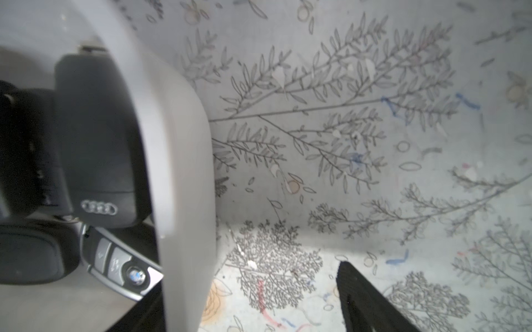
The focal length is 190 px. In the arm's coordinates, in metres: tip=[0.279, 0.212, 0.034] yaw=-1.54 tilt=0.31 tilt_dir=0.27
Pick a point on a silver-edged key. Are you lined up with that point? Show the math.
Silver-edged key: at (123, 267)
Where the gripper would land: (267, 246)
Gap right in the picture ≈ -0.078 m
Gap up in the picture ≈ -0.003 m
Picture right, in the arm's axes = (cos(yaw), sin(yaw)) = (cos(-1.54), sin(-1.54)) = (0.031, -1.000)
Picture up, in the arm's axes = (-sin(yaw), cos(yaw)) = (1.000, 0.031)
Move = gap right × picture right + gap up × picture up = -0.078 × (0.031, -1.000) + (-0.003) × (1.000, 0.031) = (-0.005, 0.078) m
Goal = tip + move = (0.279, 0.212) + (-0.005, 0.078) = (0.274, 0.290) m
Distance to move = √((-0.005)² + 0.078²) = 0.078 m
Lined up (within 0.02 m)? 0.078 ≥ 0.02, so no
